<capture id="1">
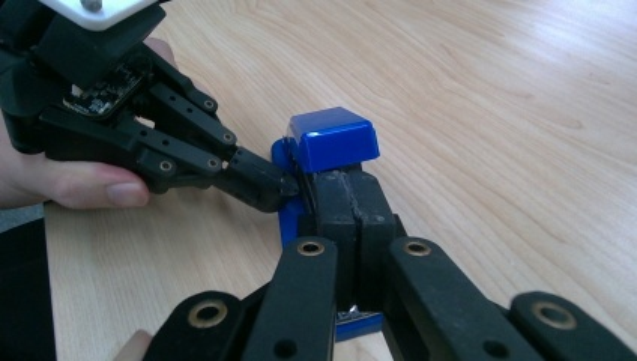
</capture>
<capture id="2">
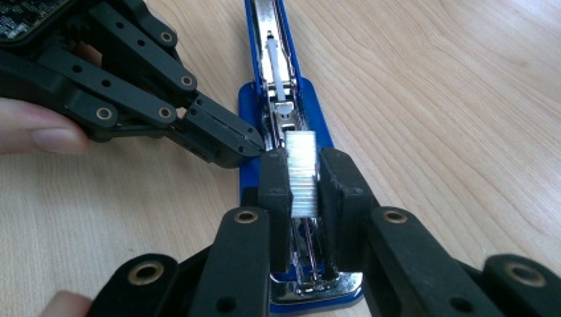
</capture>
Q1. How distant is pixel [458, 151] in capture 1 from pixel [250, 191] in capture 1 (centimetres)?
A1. Approximately 14.8 centimetres.

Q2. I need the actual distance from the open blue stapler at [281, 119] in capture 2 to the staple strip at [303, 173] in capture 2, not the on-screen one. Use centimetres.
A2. Approximately 5.6 centimetres.

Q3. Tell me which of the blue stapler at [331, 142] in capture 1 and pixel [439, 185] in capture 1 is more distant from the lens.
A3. Pixel [439, 185] in capture 1.

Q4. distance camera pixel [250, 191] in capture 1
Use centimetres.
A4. Approximately 17.0 centimetres.

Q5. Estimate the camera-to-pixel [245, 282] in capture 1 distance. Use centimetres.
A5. Approximately 17.9 centimetres.

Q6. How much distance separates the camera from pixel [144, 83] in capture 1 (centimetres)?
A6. Approximately 15.7 centimetres.

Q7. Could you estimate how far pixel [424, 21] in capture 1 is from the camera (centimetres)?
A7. Approximately 34.2 centimetres.

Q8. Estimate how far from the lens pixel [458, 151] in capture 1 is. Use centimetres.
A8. Approximately 22.8 centimetres.

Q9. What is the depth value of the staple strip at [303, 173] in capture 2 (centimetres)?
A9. Approximately 9.5 centimetres.

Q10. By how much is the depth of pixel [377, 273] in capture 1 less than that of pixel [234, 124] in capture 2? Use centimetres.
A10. 5.6 centimetres.

